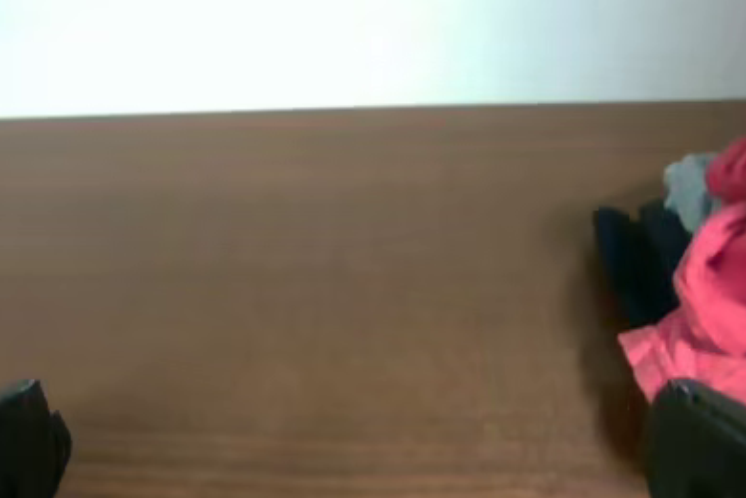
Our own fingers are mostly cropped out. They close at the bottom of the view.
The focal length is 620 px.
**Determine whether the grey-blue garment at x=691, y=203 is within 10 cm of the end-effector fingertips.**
Nope

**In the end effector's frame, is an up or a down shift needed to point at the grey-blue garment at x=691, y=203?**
Down

